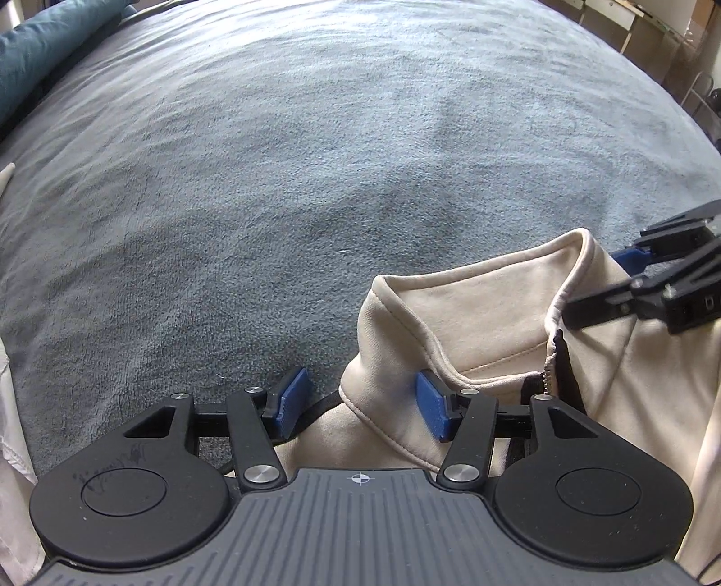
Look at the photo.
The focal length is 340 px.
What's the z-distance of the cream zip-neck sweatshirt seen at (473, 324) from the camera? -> 16.2 centimetres
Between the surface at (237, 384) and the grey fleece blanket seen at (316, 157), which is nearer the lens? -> The surface at (237, 384)
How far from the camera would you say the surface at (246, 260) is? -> 18.5 centimetres
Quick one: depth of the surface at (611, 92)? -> 34.1 centimetres
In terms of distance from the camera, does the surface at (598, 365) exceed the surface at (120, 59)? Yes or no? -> No
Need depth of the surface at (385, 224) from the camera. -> 19.8 centimetres
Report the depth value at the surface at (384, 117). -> 24.5 centimetres
